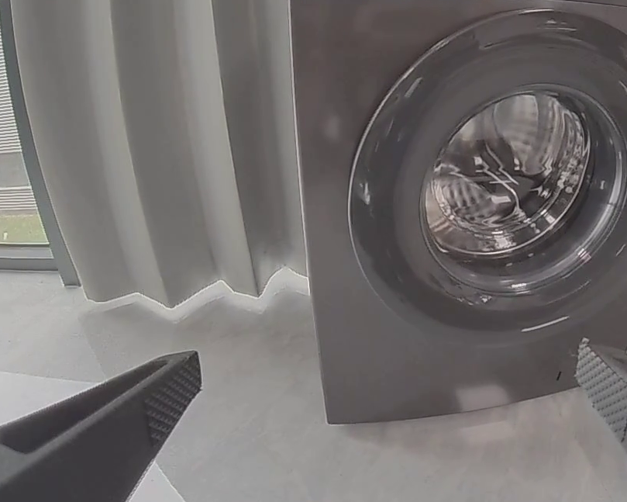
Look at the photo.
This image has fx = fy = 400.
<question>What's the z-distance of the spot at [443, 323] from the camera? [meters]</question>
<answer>0.556 meters</answer>
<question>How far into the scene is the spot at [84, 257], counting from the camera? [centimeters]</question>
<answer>102.2 centimeters</answer>
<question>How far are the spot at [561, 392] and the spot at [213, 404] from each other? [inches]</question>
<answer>27.4 inches</answer>
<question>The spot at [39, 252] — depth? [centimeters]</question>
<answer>128.8 centimeters</answer>
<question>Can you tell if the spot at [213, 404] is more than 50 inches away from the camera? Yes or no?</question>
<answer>no</answer>
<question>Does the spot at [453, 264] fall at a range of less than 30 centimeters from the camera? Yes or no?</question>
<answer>no</answer>
